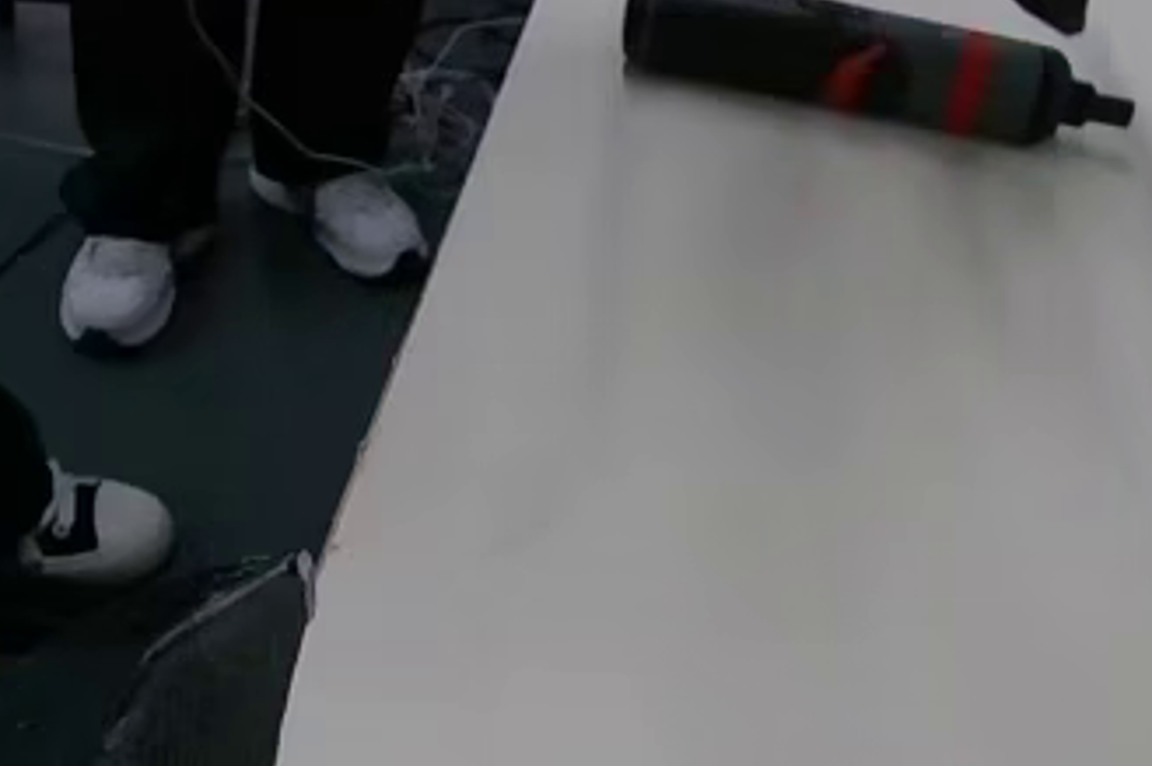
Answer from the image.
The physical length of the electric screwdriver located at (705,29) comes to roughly 168 mm.
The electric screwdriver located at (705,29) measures 32 mm across.
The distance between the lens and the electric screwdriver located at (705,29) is 447 mm.
